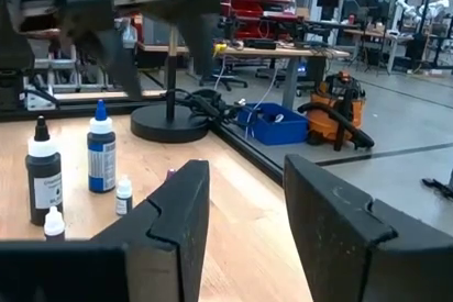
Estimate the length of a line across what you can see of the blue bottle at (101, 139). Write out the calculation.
True size ≈ 12.1 cm
Edge pixels: (101, 100), (101, 192)
Size in pixels = 192 - 100 = 92 px
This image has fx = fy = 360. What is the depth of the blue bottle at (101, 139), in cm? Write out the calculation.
Depth = focal length × true size / size in pixels = 360 × 12.1 / 92 = 47.3 cm
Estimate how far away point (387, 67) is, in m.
5.335
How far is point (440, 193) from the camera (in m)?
2.280
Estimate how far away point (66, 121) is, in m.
0.706
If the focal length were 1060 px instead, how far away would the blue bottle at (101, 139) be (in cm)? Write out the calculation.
Depth = focal length × true size / size in pixels = 1060 × 12.1 / 92 = 139.4 cm
